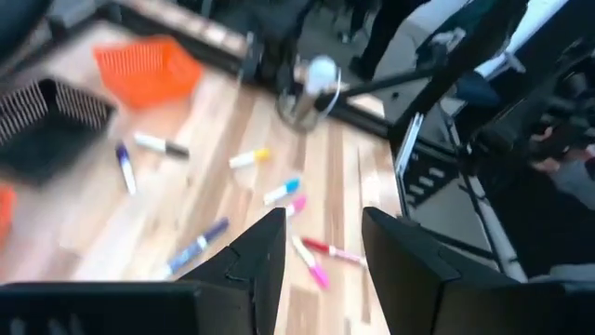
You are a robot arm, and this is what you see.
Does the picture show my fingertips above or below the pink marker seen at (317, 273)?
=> above
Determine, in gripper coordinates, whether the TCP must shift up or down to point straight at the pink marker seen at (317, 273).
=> down
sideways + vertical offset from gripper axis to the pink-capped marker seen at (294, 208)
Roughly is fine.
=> 2 centimeters to the left, then 18 centimeters down
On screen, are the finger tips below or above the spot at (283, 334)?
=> above
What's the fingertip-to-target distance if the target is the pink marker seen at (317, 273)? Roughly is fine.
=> ~38 centimeters
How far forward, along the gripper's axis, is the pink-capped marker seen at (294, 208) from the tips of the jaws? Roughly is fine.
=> ~37 centimeters
